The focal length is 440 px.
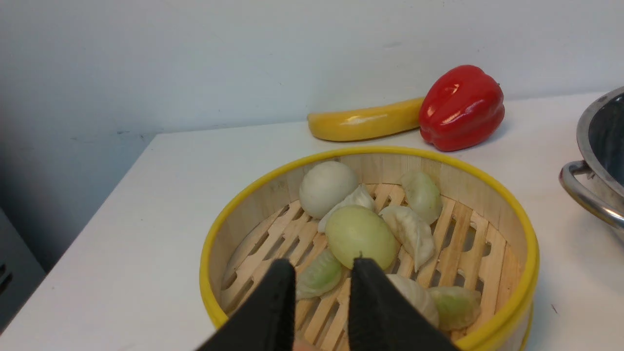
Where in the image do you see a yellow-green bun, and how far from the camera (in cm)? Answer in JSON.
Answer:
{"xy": [360, 236], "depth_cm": 31.9}

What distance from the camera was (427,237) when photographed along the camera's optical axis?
340mm

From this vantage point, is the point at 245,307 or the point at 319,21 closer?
the point at 245,307

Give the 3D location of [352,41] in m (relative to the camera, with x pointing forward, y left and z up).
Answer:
(0.538, -0.046, 0.170)

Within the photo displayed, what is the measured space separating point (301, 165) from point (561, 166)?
0.256 metres

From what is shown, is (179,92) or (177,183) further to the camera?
(179,92)

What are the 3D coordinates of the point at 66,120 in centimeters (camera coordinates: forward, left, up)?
(63.2, 35.3, 8.6)

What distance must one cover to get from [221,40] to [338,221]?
32.6 centimetres

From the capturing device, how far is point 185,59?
0.565 metres

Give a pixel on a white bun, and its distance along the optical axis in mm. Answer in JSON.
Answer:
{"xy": [328, 187], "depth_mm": 371}

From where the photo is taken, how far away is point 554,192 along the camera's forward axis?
403 millimetres

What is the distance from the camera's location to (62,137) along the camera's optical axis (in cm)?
64.9

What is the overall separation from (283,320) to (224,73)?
526 millimetres

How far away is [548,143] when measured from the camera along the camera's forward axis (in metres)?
0.473

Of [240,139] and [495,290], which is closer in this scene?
[495,290]

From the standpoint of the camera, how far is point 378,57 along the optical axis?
0.548 metres

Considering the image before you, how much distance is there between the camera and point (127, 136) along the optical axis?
2.103 ft

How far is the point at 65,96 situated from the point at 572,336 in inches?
25.25

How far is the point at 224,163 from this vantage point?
52.8 cm
